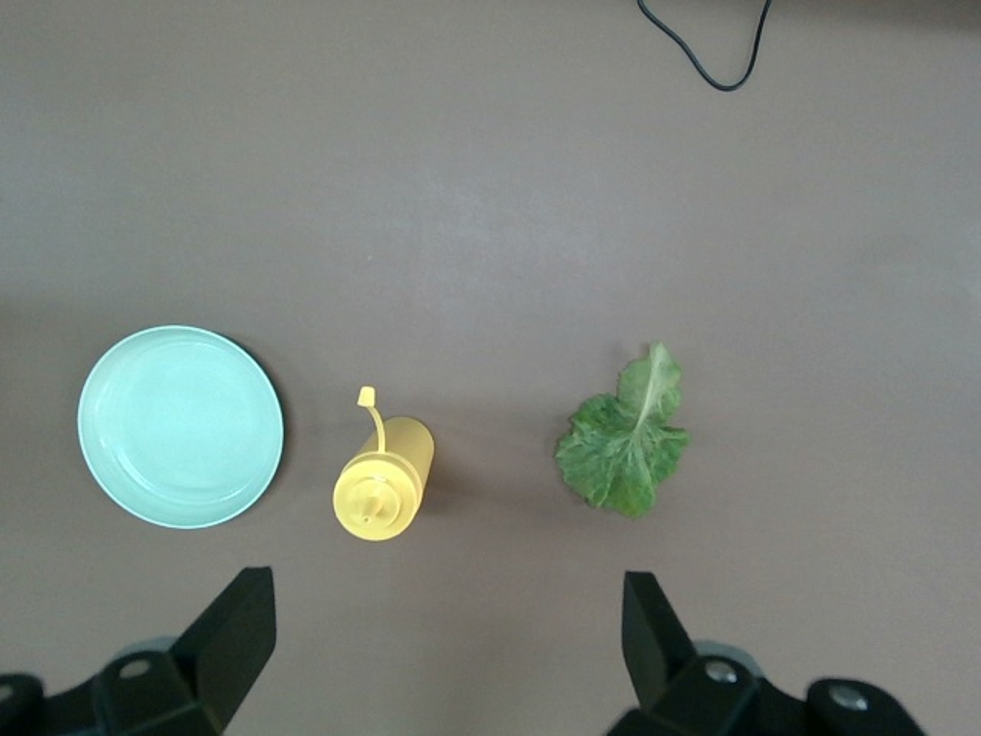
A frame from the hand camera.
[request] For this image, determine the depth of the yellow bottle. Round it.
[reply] 42 centimetres.
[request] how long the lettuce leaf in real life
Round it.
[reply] 16 centimetres.
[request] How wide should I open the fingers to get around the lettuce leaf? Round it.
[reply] 11 centimetres.
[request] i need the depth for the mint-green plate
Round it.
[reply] 58 centimetres.
